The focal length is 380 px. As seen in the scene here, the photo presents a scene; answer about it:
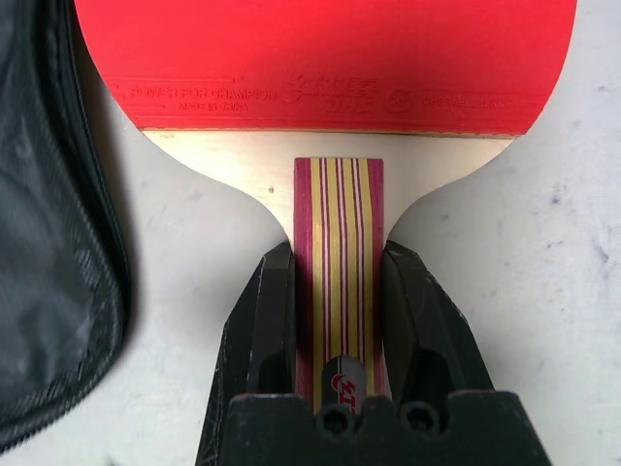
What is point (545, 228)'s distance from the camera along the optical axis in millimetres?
114

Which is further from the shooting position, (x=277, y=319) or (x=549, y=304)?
(x=549, y=304)

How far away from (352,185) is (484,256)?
0.048 metres

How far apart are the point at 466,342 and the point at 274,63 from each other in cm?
7.5

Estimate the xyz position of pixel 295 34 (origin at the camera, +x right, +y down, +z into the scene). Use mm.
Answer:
(-2, -46, 89)

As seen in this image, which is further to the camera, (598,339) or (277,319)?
(598,339)

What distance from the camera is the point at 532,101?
0.321 feet

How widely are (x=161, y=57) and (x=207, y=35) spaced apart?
12 mm

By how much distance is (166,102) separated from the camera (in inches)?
3.60

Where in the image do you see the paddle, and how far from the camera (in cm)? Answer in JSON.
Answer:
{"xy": [330, 68], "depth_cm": 9.2}

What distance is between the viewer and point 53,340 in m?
0.100

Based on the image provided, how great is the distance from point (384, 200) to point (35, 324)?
9.8 centimetres

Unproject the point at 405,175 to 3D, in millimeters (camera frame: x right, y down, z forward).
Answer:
(27, -15, 103)

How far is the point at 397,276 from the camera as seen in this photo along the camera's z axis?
0.300 ft

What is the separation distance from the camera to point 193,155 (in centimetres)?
9.6

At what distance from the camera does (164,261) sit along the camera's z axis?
0.107m

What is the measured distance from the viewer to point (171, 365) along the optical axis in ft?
0.353
